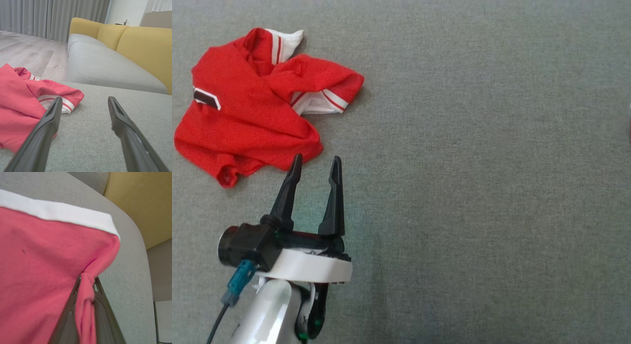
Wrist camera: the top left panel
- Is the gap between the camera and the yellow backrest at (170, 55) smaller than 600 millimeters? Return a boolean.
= False
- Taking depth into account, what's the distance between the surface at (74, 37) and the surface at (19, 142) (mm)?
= 2011
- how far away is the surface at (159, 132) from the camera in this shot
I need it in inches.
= 9.1
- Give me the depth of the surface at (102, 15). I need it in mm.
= 3247
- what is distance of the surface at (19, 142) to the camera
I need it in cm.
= 14.4
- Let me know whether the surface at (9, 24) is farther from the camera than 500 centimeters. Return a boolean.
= False
